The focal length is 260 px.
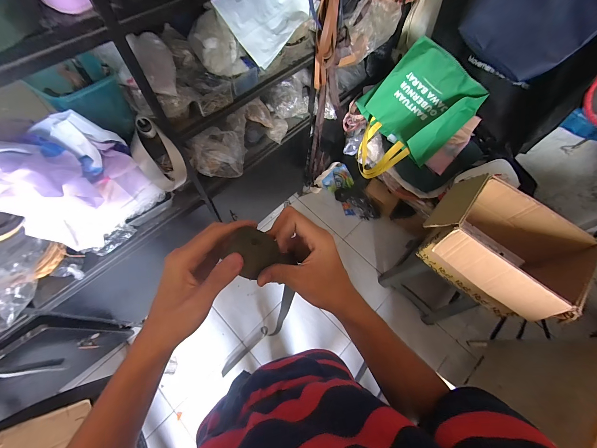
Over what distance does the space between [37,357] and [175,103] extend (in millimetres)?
988

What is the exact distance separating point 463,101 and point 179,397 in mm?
1765

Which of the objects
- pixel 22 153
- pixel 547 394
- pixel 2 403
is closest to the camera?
pixel 22 153

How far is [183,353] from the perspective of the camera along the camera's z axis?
1.26 meters

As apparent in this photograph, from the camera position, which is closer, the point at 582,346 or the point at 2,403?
the point at 582,346

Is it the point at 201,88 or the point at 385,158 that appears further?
the point at 385,158

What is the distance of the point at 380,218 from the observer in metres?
1.55

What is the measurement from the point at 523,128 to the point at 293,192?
104.0cm

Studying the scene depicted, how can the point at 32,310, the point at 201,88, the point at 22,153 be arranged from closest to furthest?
the point at 22,153 < the point at 201,88 < the point at 32,310

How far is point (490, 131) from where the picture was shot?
106.7 centimetres

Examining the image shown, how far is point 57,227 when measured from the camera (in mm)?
573

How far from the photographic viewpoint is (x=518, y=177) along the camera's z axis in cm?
110.9

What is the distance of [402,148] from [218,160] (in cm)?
76.9

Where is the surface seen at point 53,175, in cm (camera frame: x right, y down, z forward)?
(-44.8, -8.8, 46.6)

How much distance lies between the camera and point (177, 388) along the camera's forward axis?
1.20m

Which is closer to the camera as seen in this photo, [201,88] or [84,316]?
[201,88]

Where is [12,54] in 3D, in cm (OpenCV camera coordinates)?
(-41.9, -24.8, 37.5)

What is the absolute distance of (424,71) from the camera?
1.00 m

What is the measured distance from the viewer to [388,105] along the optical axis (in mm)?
1091

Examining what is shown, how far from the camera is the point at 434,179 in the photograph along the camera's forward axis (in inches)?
45.86

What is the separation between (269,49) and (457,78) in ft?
2.50

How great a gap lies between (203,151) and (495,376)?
4.622ft

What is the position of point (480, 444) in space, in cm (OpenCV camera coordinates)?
(15.2, 18.4, 21.3)
